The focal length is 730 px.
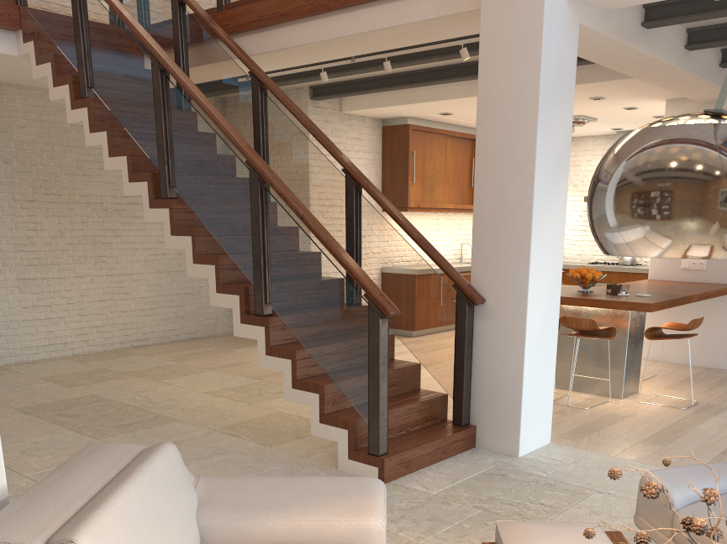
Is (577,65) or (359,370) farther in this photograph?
(577,65)

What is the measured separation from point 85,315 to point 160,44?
332 centimetres

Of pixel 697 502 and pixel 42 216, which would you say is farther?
pixel 42 216

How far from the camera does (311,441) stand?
17.0ft

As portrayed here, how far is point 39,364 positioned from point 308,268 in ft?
15.5

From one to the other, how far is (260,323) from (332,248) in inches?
32.8

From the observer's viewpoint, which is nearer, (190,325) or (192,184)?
(192,184)

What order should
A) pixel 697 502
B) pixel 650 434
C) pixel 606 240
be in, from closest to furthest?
1. pixel 606 240
2. pixel 697 502
3. pixel 650 434

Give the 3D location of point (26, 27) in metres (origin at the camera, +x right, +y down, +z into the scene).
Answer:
(-2.80, -1.98, 6.73)

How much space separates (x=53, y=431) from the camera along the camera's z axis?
5.44 metres

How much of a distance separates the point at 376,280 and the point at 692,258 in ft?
14.4

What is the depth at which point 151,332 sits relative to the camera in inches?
369

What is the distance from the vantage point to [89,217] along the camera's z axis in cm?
877

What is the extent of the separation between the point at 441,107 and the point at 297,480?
270 inches

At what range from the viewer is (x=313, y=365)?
4.85 metres

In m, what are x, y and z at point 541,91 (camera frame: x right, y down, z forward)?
(1.07, -1.05, 4.64)

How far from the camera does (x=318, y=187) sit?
19.1 ft

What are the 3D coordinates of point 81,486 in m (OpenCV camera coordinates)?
(-0.88, 0.66, 2.22)

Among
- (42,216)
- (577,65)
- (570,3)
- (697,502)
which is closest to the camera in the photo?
(697,502)

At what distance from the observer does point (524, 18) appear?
15.4ft

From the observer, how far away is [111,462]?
2.46 metres

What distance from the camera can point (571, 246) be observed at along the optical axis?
11.9 metres

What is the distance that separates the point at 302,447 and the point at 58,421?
6.84ft
